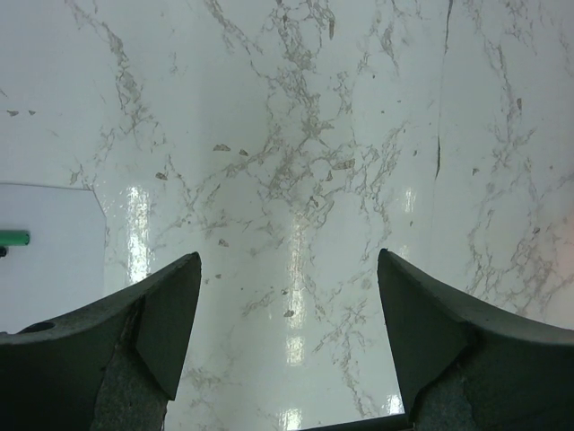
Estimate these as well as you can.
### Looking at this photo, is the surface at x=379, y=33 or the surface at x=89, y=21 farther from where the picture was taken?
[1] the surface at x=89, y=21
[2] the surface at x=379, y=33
2

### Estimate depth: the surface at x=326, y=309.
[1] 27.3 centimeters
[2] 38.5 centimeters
2

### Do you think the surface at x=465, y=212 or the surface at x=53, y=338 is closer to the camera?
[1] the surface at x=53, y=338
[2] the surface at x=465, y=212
1

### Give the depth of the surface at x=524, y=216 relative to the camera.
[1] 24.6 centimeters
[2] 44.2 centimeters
2

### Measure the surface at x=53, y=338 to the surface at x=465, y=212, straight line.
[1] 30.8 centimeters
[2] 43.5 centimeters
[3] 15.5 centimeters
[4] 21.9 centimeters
2

